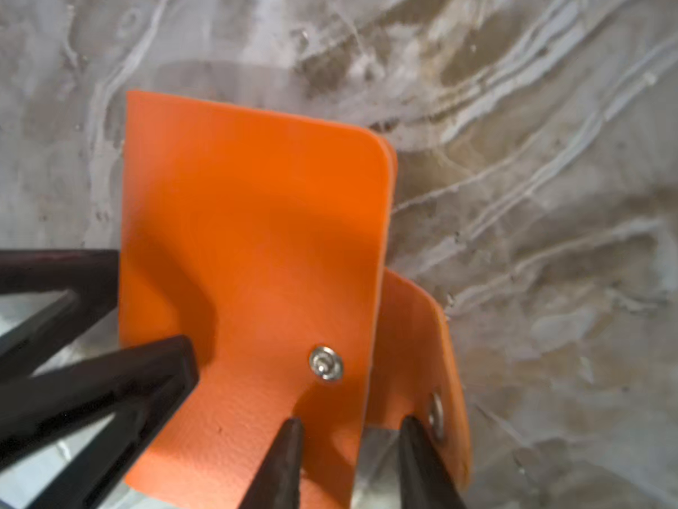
Query: Give me the range from the camera to the surface at column 535, row 282. (in millimeters) A rough figure will do.
Result: It's roughly 87 millimeters from the lens.
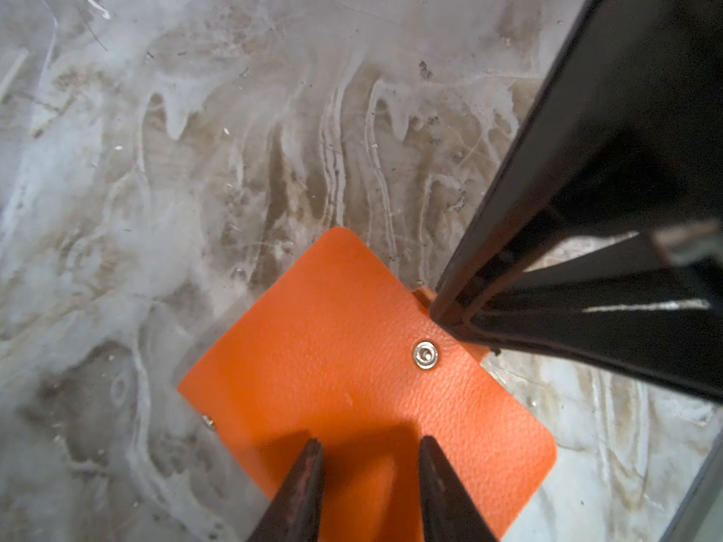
Query: Give me the range from the camera to the surface at column 294, row 53. (in millimeters) A rough figure will do.
Result: It's roughly 145 millimeters from the lens.
